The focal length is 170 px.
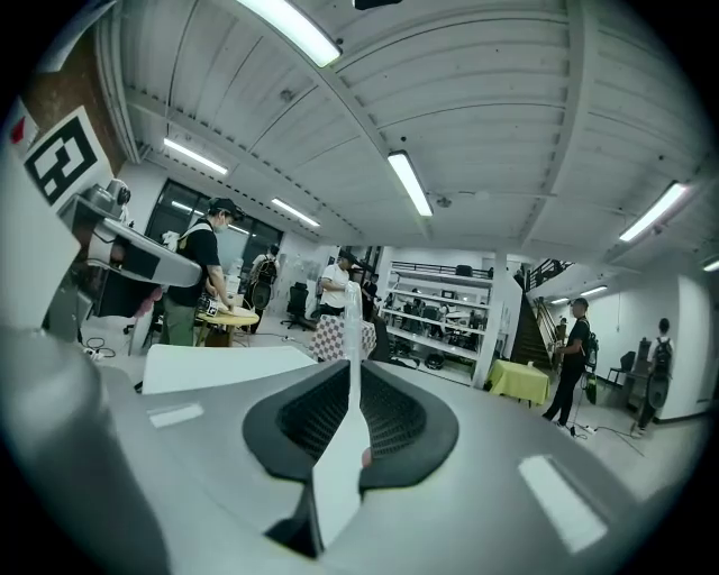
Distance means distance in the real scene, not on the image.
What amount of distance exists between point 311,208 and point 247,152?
1645 mm

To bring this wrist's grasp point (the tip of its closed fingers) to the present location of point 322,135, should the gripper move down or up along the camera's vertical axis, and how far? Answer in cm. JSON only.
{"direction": "up", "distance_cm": 191.9}

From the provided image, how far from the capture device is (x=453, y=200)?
7.774 feet

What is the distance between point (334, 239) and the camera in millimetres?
5267

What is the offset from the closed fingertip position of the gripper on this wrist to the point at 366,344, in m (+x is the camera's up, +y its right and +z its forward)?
(-0.798, 0.126, 2.190)

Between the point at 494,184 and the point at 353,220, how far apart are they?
3060 mm

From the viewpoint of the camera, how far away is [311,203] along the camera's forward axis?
336.9cm

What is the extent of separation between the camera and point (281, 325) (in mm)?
3903

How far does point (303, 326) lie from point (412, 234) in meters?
3.645

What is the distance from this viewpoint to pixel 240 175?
280.8cm

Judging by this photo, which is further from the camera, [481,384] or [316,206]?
[316,206]

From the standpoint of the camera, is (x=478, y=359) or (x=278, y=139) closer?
(x=278, y=139)

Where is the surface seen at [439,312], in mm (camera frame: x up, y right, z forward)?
(-550, 1519, 2973)

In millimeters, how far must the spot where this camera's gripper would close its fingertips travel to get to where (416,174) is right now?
2115

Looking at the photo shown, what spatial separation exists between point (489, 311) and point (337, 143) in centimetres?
367.3

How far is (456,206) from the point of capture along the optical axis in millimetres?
2471

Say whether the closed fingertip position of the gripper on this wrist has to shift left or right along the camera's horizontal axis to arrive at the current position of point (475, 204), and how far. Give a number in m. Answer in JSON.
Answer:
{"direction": "right", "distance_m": 1.887}

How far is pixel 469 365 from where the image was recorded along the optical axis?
117.43 inches

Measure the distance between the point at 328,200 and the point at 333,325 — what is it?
8.433 ft

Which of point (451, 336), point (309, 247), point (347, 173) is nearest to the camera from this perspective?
point (347, 173)

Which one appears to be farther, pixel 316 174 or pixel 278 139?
pixel 316 174

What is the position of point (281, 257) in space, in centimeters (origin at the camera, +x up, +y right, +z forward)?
(73.9, -221.8, 465.5)

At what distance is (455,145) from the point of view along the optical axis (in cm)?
143.1

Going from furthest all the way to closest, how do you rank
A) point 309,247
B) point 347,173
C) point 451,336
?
point 309,247
point 451,336
point 347,173

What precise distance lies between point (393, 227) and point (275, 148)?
288.7 centimetres

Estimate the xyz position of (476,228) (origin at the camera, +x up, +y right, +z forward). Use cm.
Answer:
(107.7, 233.1, 287.3)

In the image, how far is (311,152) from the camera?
6.714ft
